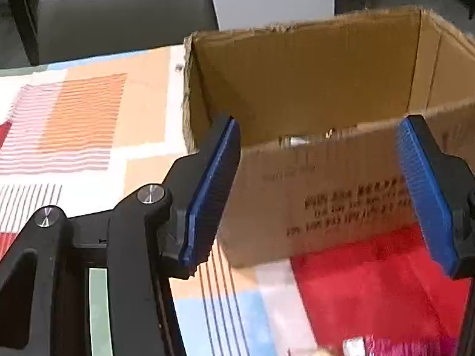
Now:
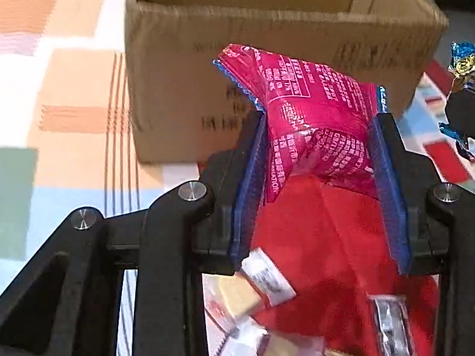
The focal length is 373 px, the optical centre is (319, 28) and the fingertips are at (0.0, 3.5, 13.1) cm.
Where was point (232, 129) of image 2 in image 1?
[317, 230]
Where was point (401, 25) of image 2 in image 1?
[469, 105]
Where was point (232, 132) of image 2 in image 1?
[317, 232]
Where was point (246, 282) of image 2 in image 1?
out of view
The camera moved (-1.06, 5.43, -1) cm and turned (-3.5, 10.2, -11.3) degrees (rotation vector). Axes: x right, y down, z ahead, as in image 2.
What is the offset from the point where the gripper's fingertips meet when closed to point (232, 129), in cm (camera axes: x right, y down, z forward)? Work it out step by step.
Same point in image 1: (317, 230)
Lens distortion: too large to triangulate
Depth by eye ≈ 27.0 cm
Right of the camera ≈ -6.5 cm
Down from the camera ≈ 7.7 cm
From the fingertips = (right, down, depth) − fingertips = (-6.5, 7.7, 27.0) − (0.0, 3.5, 13.1) = (-6.5, 4.2, 13.9) cm
If I closed now, would that point be between the fingertips? no
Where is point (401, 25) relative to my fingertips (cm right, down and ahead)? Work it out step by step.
Same point in image 1: (469, 105)
Lens distortion: too large to triangulate
Depth by eye ≈ 26.0 cm
Right of the camera ≈ 5.9 cm
Down from the camera ≈ -0.2 cm
From the fingertips = (right, down, depth) − fingertips = (5.9, -0.2, 26.0) − (0.0, 3.5, 13.1) = (5.9, -3.7, 12.9) cm
If I closed now, would that point be between the fingertips? no
